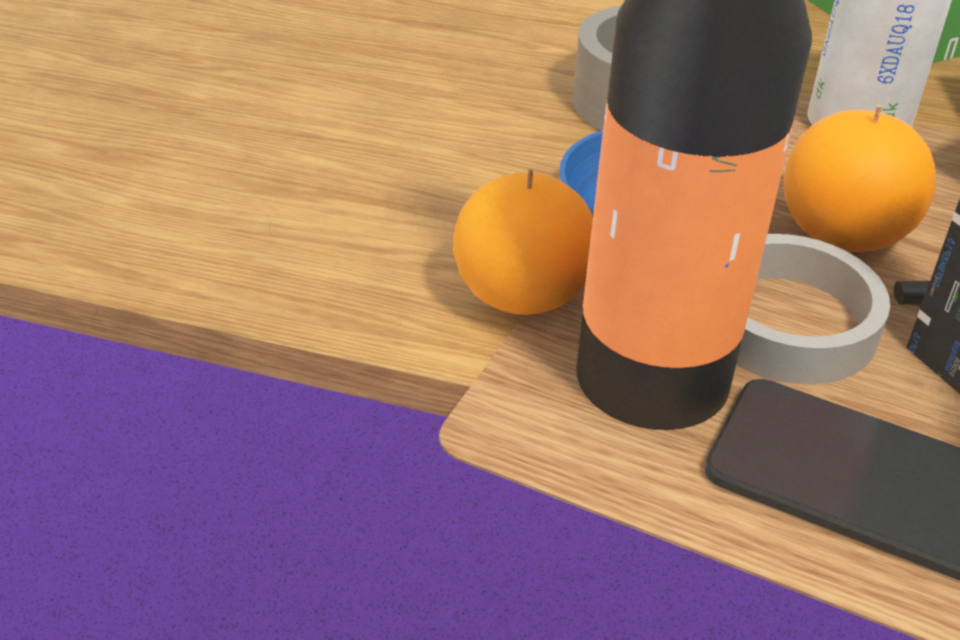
In this photo, of the spot at pixel (642, 279) and the spot at pixel (79, 382), the one closer to the camera is the spot at pixel (642, 279).
Measured in 3D, the distance from the spot at pixel (215, 296) to the spot at pixel (683, 93) is 289mm.
Of the spot at pixel (649, 40) and the spot at pixel (215, 296), the camera is farther from the spot at pixel (215, 296).
Looking through the camera, the spot at pixel (47, 431) is about 1714mm away.
Comparing the spot at pixel (670, 371) and the spot at pixel (683, 93), the more distant object is the spot at pixel (670, 371).
The spot at pixel (649, 40) lies at a distance from the spot at pixel (79, 382) of about 1536mm.
